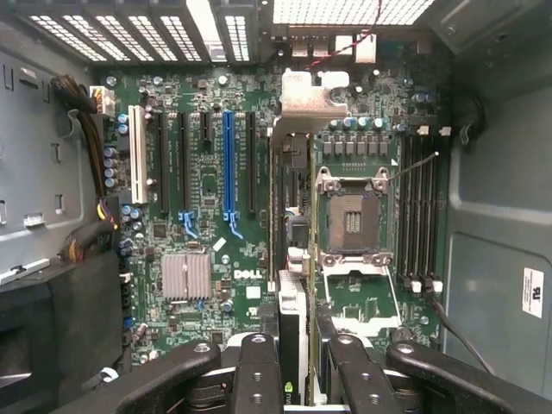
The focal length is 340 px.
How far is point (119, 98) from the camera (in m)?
0.306
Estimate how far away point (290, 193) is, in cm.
31.5
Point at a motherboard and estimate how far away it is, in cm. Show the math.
Location: (191, 159)
Endpoints: (120, 212), (446, 192)
Span in pixels = √((446 - 120)² + (212 - 192)²) = 327 px
Actual span ≈ 30.5 cm
Depth = focal length × actual span / span in pixels = 340 × 30.5 / 327 = 31.7 cm
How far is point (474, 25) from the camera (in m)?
0.226
